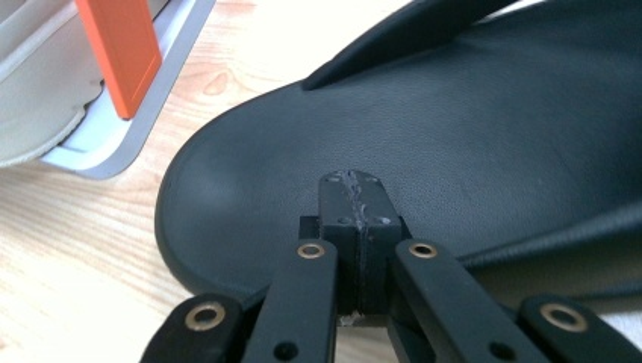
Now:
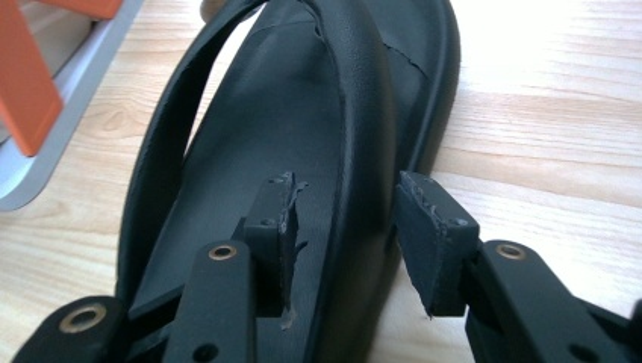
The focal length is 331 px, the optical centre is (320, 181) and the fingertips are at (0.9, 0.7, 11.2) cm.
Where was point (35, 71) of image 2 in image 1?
[137, 8]
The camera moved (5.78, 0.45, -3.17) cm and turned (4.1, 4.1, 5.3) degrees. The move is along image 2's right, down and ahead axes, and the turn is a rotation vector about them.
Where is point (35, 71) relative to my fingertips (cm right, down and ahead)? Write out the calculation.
Same point in image 1: (137, 8)
Lens distortion: small
Corrected for the turn = (137, 8) rotated by (-4.1, -4.1, -5.3) degrees = (97, 49)
Parallax in x = 97 − 35 = 62 px
Pixels from centre = 97 − 320 = -223 px
Depth = (focal length × move right − pixels from centre × move ahead) / parallax = (331 × 5.78 − (-223) × (-3.17)) / 62 = (1913.18 − 706.91) / 62 = 1206.27 / 62 = 19.5 cm
Right of the camera ≈ -17.0 cm
Down from the camera ≈ -6.5 cm
Offset = (right, down, depth) − fingertips = (-17.0, -6.5, 19.5) − (0.9, 0.7, 11.2) = (-17.9, -7.2, 8.3) cm
Would closing now pinch that exact spot? no
